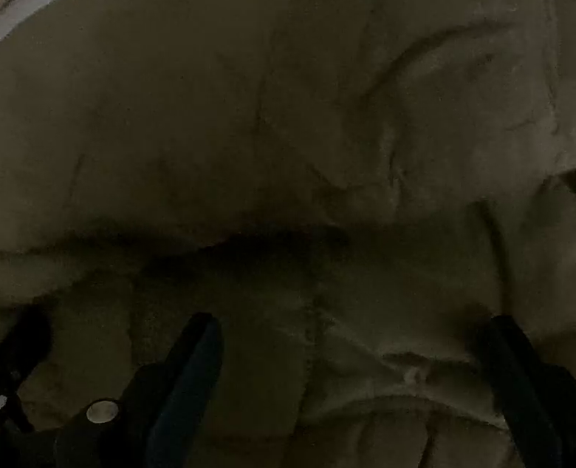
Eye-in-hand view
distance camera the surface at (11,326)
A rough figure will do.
Roughly 19 cm
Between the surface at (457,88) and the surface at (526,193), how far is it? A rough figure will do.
Roughly 4 cm
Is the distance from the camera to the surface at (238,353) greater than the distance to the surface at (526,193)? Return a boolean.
True
